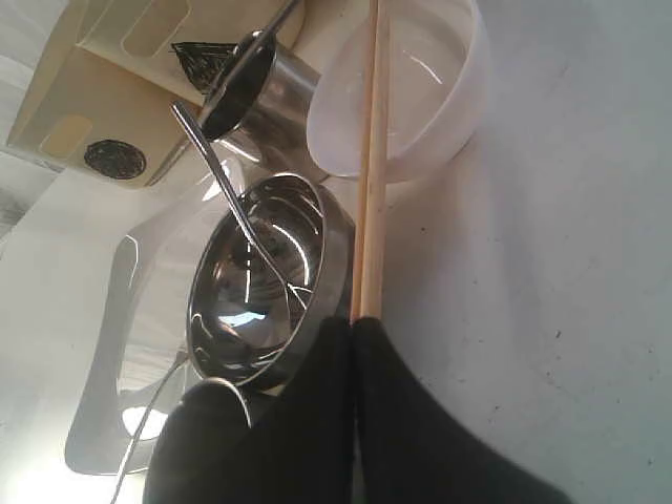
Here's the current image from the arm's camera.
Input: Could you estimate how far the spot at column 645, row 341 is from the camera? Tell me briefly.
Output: The spot at column 645, row 341 lies at roughly 8.1 in from the camera.
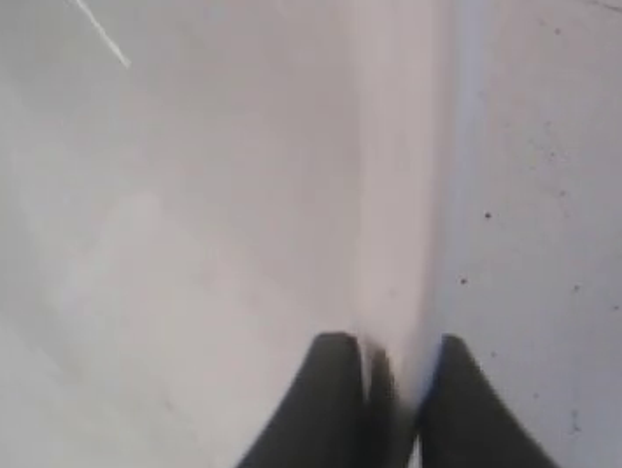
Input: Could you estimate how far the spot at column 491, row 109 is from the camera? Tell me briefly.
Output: The spot at column 491, row 109 lies at roughly 6.7 in from the camera.
